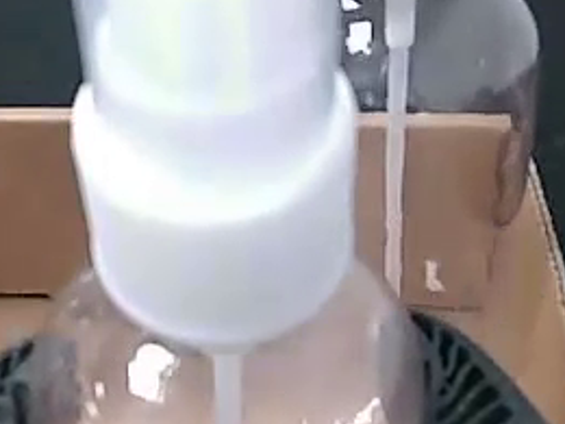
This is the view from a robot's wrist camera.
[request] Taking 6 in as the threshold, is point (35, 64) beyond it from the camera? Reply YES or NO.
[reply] YES.
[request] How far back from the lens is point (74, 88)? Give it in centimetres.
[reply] Approximately 27.1 cm.
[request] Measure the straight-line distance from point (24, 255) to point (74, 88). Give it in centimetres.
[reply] I get 6.9 cm.
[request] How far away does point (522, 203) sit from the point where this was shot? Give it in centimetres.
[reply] Roughly 17.2 cm.
